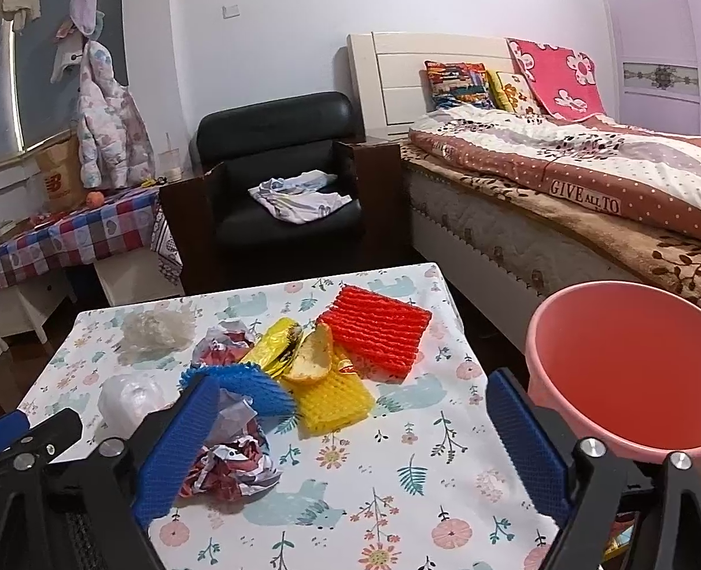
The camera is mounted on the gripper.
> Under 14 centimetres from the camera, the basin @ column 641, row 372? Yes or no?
no
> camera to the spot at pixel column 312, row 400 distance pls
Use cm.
26.8
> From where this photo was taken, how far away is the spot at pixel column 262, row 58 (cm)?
158.6
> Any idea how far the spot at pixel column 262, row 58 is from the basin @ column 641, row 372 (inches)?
79.1
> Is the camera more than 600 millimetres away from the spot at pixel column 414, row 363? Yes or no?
no
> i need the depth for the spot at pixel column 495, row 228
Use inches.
32.7
